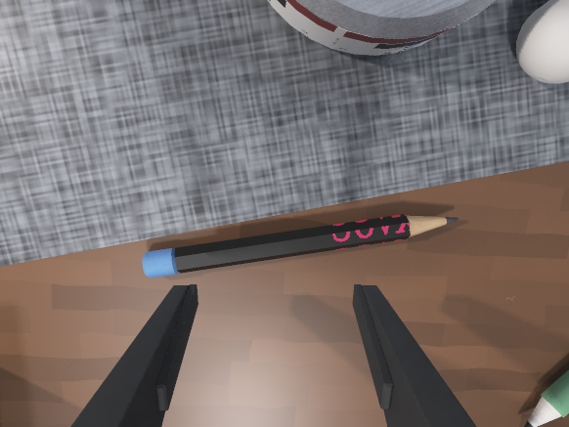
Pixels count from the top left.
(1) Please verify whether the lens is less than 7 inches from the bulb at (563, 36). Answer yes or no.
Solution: Yes
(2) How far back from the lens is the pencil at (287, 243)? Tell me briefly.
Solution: Around 6.0 inches.
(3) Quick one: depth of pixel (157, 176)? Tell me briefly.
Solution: Depth: 6.1 inches.
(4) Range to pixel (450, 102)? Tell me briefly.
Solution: About 6.1 inches from the camera.
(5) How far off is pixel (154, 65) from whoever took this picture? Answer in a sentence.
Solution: Pixel (154, 65) sits about 5.8 inches away.
